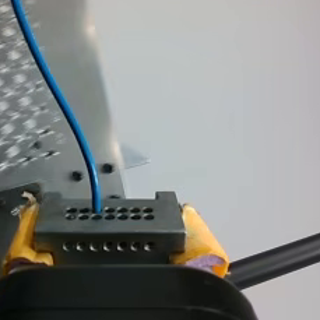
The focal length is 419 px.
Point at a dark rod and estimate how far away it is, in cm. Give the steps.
Pixel: (315, 247)
Opposite edges: (311, 236), (319, 261)
Size in pixels = √((319 − 311)² + (261 − 236)²) = 26 px
Real size ≈ 2.8 cm
Distance = focal length × real size ÷ size in pixels = 419 × 2.8 ÷ 26 = 45.1 cm
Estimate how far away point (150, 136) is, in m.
0.410
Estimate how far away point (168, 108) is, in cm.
41.2
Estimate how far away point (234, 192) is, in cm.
44.2
